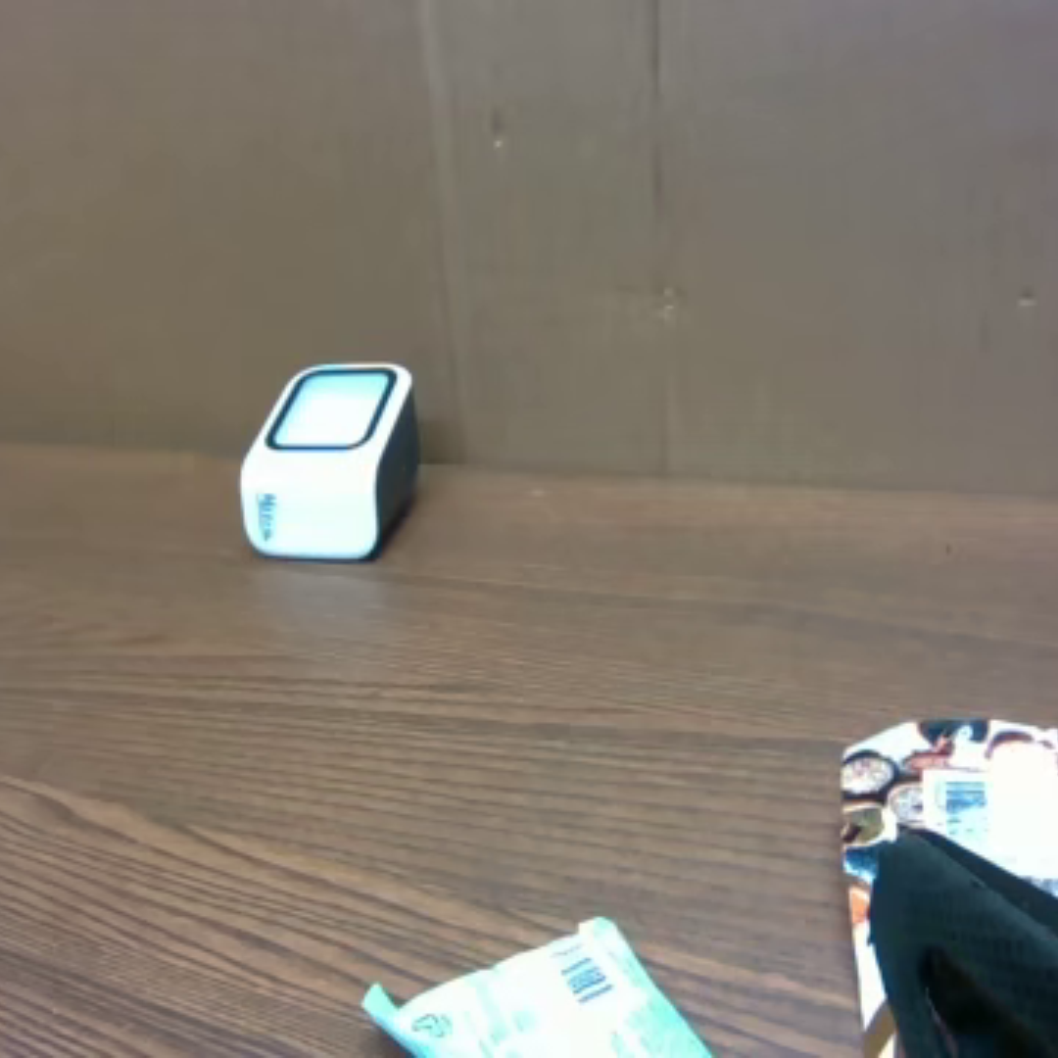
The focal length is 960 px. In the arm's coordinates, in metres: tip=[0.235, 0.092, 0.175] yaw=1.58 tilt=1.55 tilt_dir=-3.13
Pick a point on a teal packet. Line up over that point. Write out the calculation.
Teal packet: pixel (568, 1000)
Where the gripper would land: below the picture
Offset right in the picture: about 0.022 m
Offset up in the picture: about 0.112 m
Picture right, in the arm's axes = (cos(yaw), sin(yaw)) = (cos(1.58), sin(1.58)) = (-0.009, 1.000)
Picture up, in the arm's axes = (-sin(yaw), cos(yaw)) = (-1.000, -0.009)
Move = offset right * picture right + offset up * picture up = 0.022 * (-0.009, 1.000) + 0.112 * (-1.000, -0.009) = (-0.112, 0.021) m
Goal = tip + move = (0.235, 0.092) + (-0.112, 0.021) = (0.123, 0.113) m
Length of the move = sqrt((-0.112)^2 + 0.021^2) = 0.114 m
Already lined up (within 0.02 m)? 0.114 >= 0.02, so no
